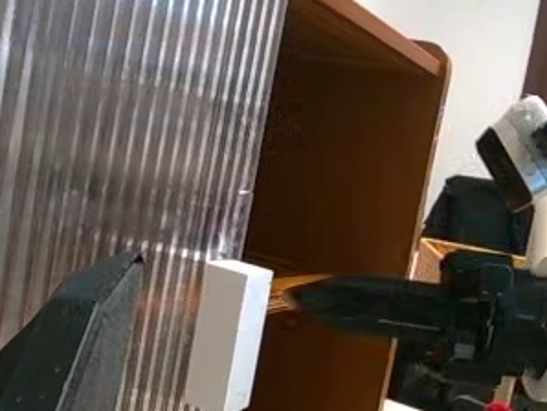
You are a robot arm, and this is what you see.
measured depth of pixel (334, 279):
321 millimetres
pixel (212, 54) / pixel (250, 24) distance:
24 millimetres
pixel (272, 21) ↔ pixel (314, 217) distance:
224 millimetres
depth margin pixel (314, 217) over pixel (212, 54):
232 millimetres
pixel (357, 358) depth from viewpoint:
485 millimetres
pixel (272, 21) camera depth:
290 millimetres
